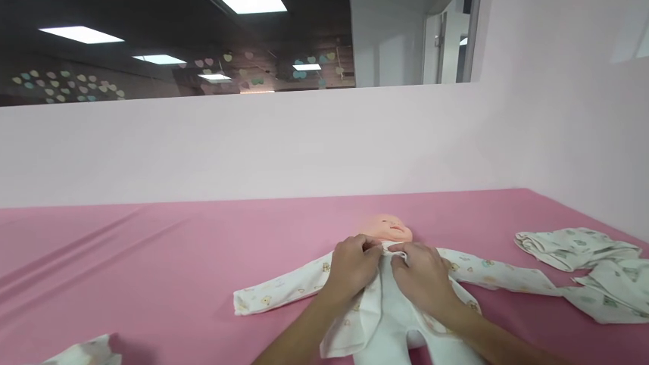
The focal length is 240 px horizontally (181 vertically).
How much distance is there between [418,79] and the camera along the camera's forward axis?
1871 millimetres

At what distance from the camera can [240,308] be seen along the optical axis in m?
0.398

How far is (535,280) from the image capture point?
0.377 metres

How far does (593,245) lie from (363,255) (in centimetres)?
48.8

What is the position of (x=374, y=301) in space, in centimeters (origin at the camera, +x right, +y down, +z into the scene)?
(6.4, 19.9, 29.9)

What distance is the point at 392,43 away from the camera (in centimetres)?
177.9

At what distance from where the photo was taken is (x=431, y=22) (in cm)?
161.1

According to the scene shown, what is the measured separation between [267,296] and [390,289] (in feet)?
0.668

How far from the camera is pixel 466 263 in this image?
1.251ft

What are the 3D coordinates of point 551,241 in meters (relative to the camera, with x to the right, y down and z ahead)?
(0.481, 0.165, 0.462)

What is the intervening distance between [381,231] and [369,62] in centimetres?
202.5

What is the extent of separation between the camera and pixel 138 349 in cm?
37.8

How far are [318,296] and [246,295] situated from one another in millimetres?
207

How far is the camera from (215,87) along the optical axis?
2.276 m

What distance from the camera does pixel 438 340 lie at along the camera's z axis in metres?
0.260

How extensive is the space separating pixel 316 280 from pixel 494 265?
1.012 feet

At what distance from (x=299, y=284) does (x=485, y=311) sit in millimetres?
297

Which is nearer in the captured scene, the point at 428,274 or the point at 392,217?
the point at 428,274

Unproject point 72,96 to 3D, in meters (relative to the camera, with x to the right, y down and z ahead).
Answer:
(-2.572, -1.170, 2.799)
